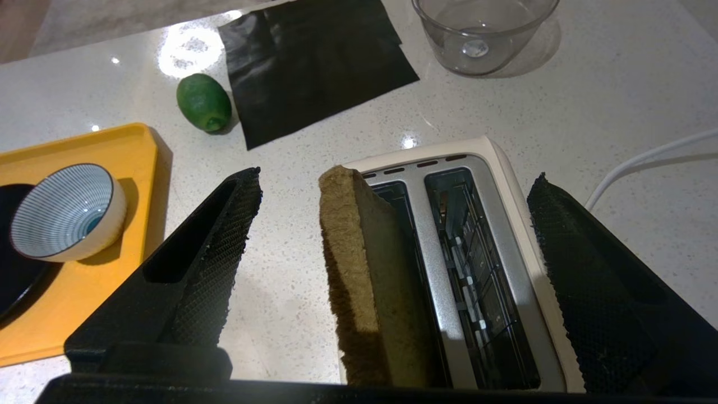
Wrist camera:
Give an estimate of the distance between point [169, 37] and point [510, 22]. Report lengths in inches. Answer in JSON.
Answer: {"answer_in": 21.5}
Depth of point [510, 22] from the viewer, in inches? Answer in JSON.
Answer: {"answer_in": 19.4}
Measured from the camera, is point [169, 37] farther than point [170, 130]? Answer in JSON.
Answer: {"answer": true}
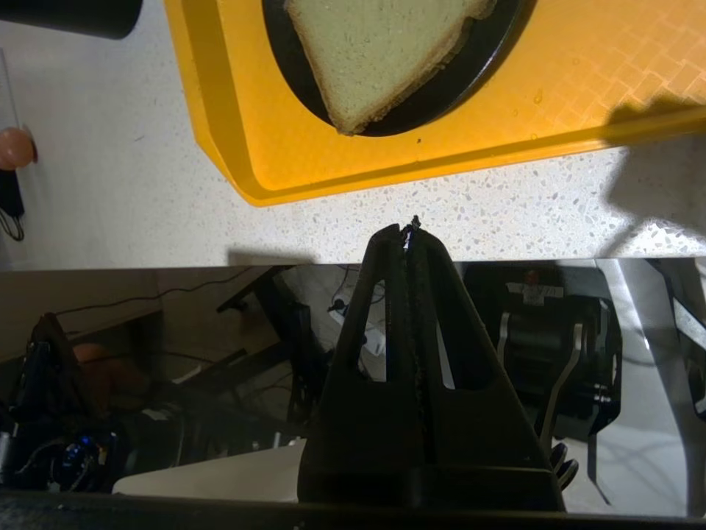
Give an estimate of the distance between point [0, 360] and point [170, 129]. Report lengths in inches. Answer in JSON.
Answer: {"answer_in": 82.8}
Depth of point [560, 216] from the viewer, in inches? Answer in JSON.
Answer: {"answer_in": 10.2}
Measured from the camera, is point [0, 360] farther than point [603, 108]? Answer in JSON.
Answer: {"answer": true}
